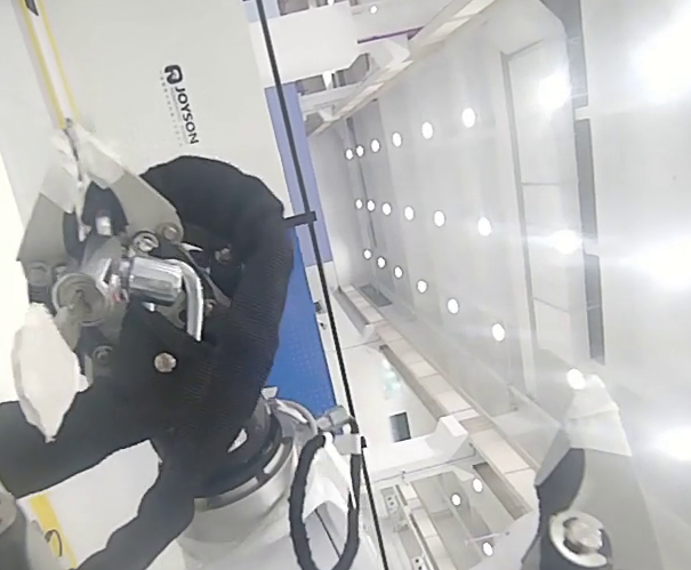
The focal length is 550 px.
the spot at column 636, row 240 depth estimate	4.54 m.
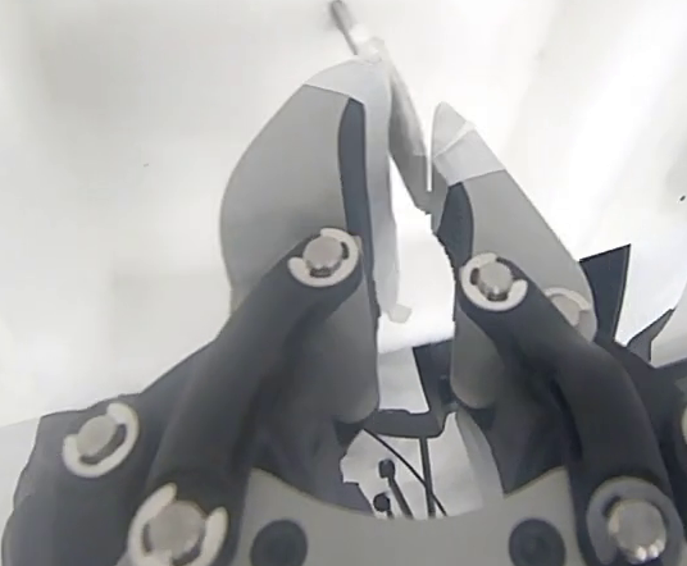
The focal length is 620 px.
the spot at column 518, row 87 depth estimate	0.17 m.
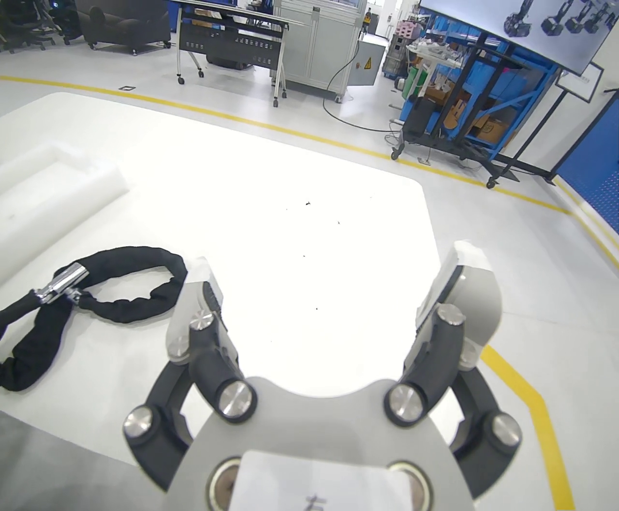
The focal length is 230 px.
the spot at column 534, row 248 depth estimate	1.65 m.
